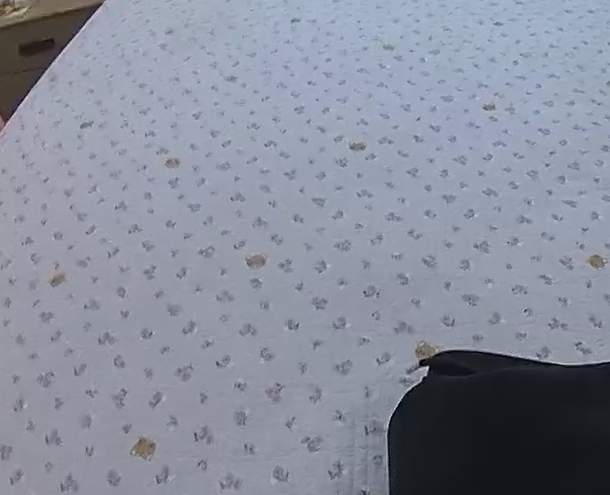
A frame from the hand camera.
**Order point 57,294 and point 443,464 by distance to the camera: which is closest?**
Point 443,464

**What's the camera depth reading for the bed located at 435,174? Give it in centimeters. Round it. Write "n/a" for anything that's not in the picture.**
79 centimetres

**Do you think point 212,295 or point 129,217 is closer to the camera?**
Point 212,295

